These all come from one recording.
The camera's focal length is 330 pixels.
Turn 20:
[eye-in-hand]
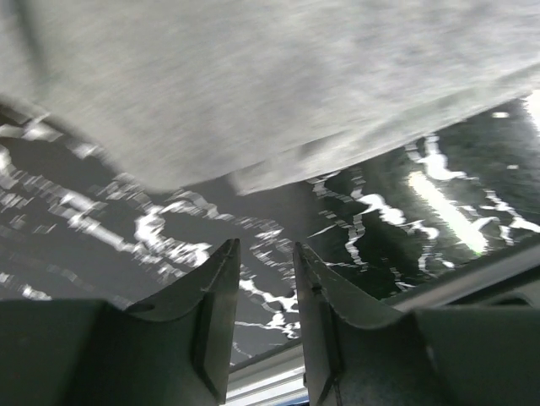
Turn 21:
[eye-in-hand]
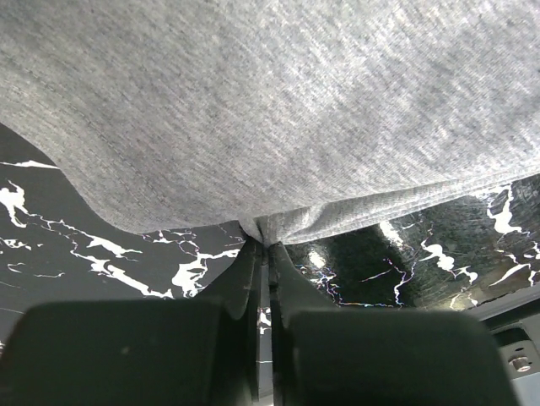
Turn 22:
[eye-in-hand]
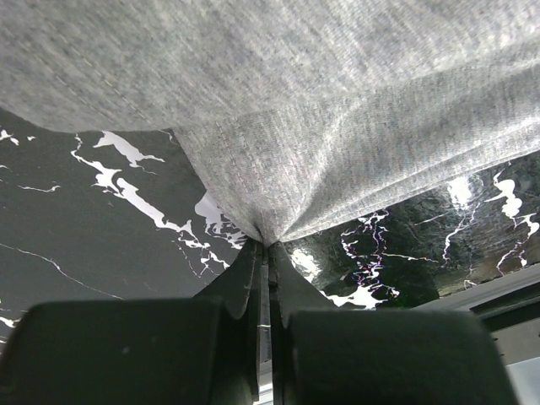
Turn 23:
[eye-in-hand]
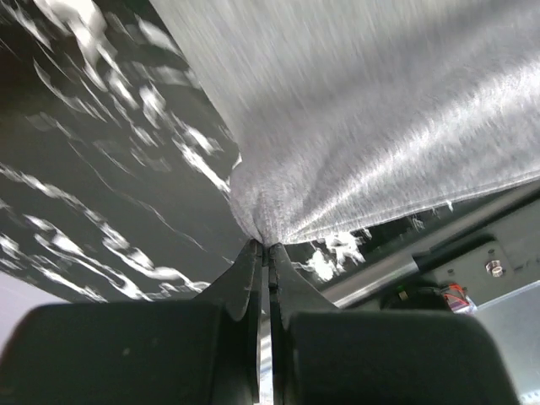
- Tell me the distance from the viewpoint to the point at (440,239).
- As far as I can tell, the point at (440,239) is 31.0 cm from the camera.
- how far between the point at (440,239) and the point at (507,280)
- The distance from the point at (440,239) to the point at (507,280) is 11.7 cm.
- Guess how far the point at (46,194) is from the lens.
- Measured from the camera, the point at (46,194) is 24.8 cm away.
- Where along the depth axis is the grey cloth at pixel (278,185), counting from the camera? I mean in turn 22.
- The grey cloth at pixel (278,185) is at a depth of 12.2 cm.
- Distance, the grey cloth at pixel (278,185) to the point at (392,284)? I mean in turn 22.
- The vector from the grey cloth at pixel (278,185) to the point at (392,284) has a length of 10.9 cm.
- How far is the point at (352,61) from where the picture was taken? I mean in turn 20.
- The point at (352,61) lies at roughly 12.0 cm from the camera.
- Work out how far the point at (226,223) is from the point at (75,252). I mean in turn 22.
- Straight-line distance, the point at (226,223) to the point at (75,252): 6.9 cm.
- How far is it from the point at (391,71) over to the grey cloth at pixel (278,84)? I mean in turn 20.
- The segment joining the point at (391,71) and the grey cloth at pixel (278,84) has a length of 4.3 cm.
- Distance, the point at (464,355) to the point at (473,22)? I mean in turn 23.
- Taking depth into account, the point at (464,355) and the point at (473,22) are 22.4 cm apart.
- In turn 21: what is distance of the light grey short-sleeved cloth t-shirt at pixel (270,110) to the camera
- The light grey short-sleeved cloth t-shirt at pixel (270,110) appears at a camera distance of 10.1 cm.
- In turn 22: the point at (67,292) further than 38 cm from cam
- Nope.
